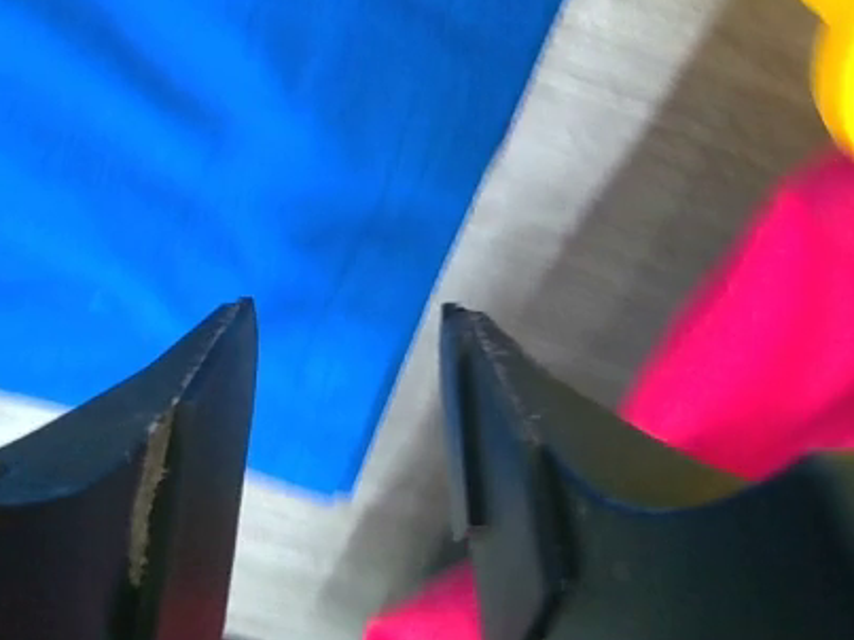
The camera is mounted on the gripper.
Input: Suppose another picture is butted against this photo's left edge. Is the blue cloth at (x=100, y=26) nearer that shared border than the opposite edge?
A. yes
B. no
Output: A.
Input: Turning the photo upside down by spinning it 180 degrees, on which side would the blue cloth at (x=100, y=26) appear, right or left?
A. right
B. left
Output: A.
